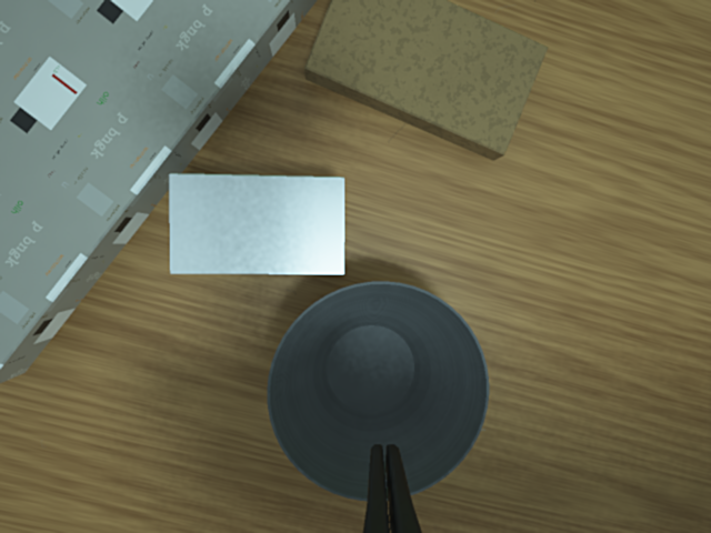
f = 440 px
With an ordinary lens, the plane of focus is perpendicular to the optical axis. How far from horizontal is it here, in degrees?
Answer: 5 degrees
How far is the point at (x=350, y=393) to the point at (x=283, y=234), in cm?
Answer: 9.1 centimeters
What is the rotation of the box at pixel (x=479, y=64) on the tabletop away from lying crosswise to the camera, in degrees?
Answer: 22 degrees
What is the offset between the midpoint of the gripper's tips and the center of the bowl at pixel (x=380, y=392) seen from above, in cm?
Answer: 0.8 centimeters
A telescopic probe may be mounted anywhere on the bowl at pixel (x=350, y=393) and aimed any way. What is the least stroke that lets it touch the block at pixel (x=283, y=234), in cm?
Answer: 0.6 centimeters
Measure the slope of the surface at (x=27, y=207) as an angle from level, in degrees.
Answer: 0 degrees
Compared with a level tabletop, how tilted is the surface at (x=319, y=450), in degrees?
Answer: 58 degrees
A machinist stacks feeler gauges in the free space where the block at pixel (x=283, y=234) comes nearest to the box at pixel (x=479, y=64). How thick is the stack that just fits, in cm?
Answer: 4.3 centimeters
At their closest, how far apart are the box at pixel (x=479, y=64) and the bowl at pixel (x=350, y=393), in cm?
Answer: 7.7 centimeters
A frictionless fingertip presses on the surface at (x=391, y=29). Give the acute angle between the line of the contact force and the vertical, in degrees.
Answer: 0 degrees
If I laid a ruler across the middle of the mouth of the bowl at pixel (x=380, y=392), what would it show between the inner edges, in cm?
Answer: 9.1 centimeters
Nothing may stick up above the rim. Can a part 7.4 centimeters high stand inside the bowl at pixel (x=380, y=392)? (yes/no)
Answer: no
